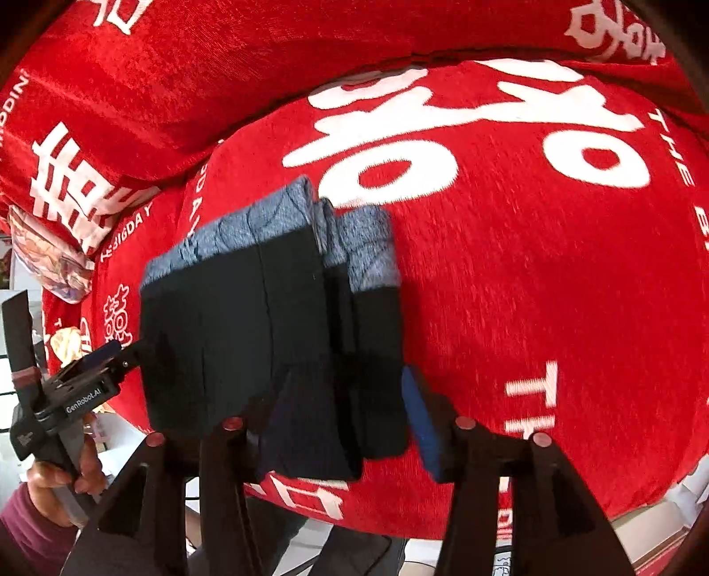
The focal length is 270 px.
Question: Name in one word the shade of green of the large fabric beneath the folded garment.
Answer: Red

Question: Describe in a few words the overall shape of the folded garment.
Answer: Roughly rectangular

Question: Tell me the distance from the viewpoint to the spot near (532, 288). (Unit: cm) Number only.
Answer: 15.5

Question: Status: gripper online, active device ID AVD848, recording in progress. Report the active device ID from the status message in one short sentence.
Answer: The active device ID is AVD848.

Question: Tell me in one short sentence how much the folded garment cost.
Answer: I can't tell what the folded garment cost from the photo.

